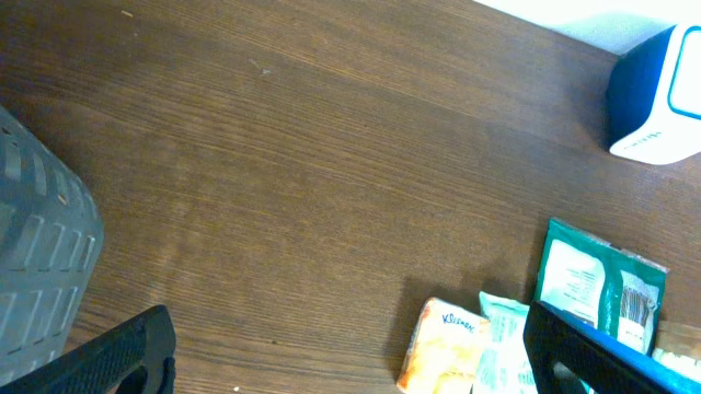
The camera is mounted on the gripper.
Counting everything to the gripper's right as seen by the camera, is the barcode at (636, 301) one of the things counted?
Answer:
yes
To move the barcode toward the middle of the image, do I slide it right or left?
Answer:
left
